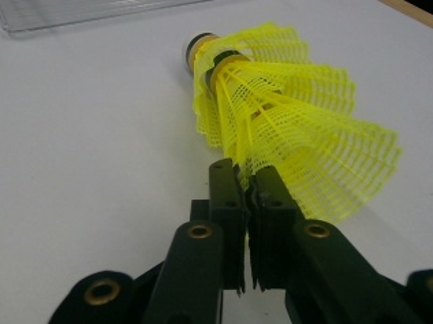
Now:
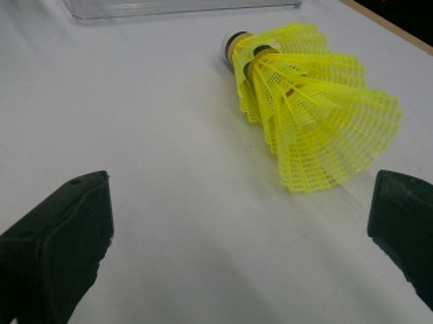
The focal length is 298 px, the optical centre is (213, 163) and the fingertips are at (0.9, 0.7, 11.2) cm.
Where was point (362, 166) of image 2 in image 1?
[349, 211]
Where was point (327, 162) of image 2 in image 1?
[305, 201]
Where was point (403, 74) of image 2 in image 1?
[413, 65]
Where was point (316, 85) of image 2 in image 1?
[288, 107]
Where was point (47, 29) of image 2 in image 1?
out of view
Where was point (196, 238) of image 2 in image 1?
out of view
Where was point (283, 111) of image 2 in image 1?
[244, 140]
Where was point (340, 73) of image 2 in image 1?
[324, 90]
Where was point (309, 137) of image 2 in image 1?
[281, 170]
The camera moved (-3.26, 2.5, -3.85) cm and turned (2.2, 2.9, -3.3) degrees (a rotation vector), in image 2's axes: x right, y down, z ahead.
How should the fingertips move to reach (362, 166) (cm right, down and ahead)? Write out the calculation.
In image 1: (349, 211)
Lens distortion: small
With the camera's turn undone = (349, 211) rotated by (-2.2, -2.9, 3.3) degrees = (329, 229)
Parallax in y = 229 − 166 = 63 px
Pixels from centre = 229 − 163 = 66 px
Depth = (focal length × move down − pixels from centre × move ahead) ÷ parallax = (298 × 2.5 − 66 × (-3.85)) ÷ 63 = (745 − (-254.1)) ÷ 63 = 999.1 ÷ 63 = 15.9 cm
Right of the camera = (x − centre x) × depth ÷ focal length = (362 − 213) × 15.9 ÷ 298 = 7.9 cm
Down from the camera = (y − centre y) × depth ÷ focal length = (166 − 163) × 15.9 ÷ 298 = 0.2 cm
Offset = (right, down, depth) − fingertips = (7.9, 0.2, 15.9) − (0.9, 0.7, 11.2) = (7.0, -0.5, 4.7) cm
Between the fingers? no
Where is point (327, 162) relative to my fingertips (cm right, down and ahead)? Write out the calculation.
In image 1: (305, 201)
Lens distortion: small
With the camera's turn undone = (305, 201) rotated by (-2.2, -2.9, 3.3) degrees = (287, 217)
Parallax in y = 217 − 162 = 55 px
Pixels from centre = 217 − 163 = 54 px
Depth = (focal length × move down − pixels from centre × move ahead) ÷ parallax = (298 × 2.5 − 54 × (-3.85)) ÷ 55 = (745 − (-207.9)) ÷ 55 = 952.9 ÷ 55 = 17.3 cm
Right of the camera = (x − centre x) × depth ÷ focal length = (327 − 213) × 17.3 ÷ 298 = 6.6 cm
Down from the camera = (y − centre y) × depth ÷ focal length = (162 − 163) × 17.3 ÷ 298 = -0.1 cm
Offset = (right, down, depth) − fingertips = (6.6, -0.1, 17.3) − (0.9, 0.7, 11.2) = (5.7, -0.8, 6.1) cm
Between the fingers? no
